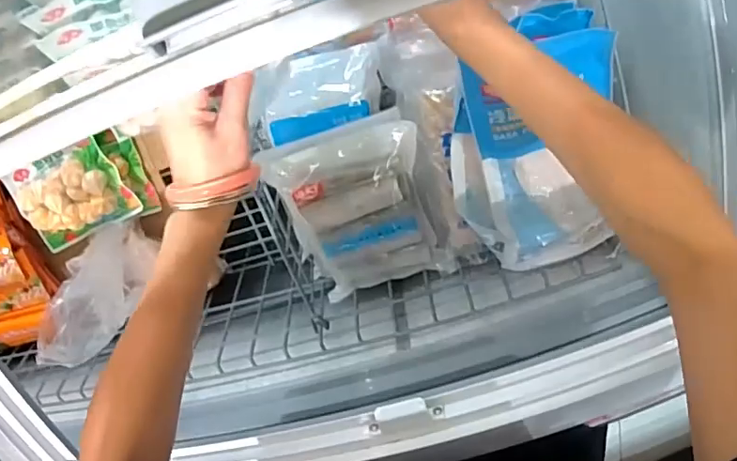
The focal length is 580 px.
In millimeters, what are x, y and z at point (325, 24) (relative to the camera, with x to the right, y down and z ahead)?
(-21, -100, 270)

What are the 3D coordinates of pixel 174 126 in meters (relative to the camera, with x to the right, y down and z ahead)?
(-0.128, -0.067, 0.362)

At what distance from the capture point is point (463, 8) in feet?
1.088

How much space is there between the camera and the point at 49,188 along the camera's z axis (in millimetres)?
711

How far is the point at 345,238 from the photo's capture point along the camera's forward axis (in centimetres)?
68.3

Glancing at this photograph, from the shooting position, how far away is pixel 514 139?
488mm

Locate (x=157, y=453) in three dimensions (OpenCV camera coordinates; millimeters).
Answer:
(-144, 157, 360)

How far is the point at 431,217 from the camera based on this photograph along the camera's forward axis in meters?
0.671

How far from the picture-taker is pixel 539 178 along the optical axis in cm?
54.4

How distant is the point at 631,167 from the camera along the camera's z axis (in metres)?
0.306

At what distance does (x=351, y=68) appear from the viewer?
0.649 meters

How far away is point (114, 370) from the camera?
34.9 centimetres
